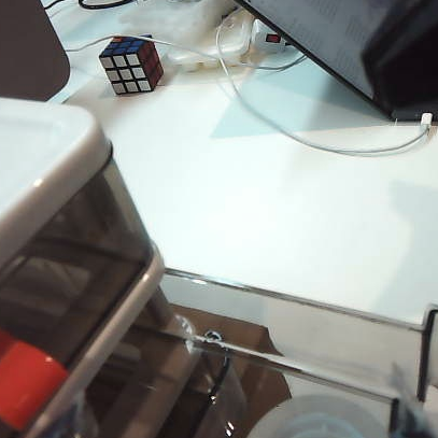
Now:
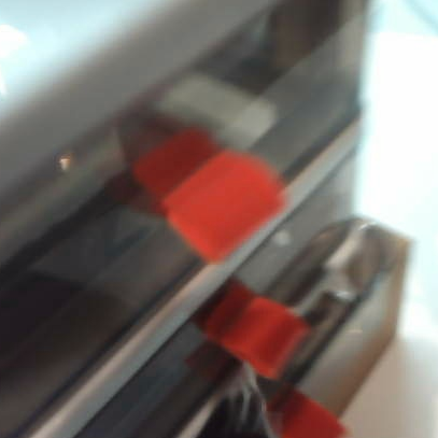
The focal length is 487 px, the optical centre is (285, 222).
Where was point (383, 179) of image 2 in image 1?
[256, 267]
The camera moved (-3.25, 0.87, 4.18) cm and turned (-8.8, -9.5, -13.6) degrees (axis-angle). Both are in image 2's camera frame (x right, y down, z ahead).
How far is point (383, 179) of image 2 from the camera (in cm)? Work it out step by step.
Same point in image 1: (256, 267)
Lens distortion: small
Corrected for the turn = (256, 267) rotated by (8.8, 9.5, 13.6) degrees = (335, 194)
Parallax in x = 335 - 383 = -48 px
Pixels from centre = 335 - 285 = 50 px
Depth = (focal length × move right - pixels from centre × move ahead) / parallax = (487 × (-3.25) - 50 × 4.18) / (-48) = (-1582.75 - 209) / (-48) = -1791.75 / (-48) = 37.3 cm
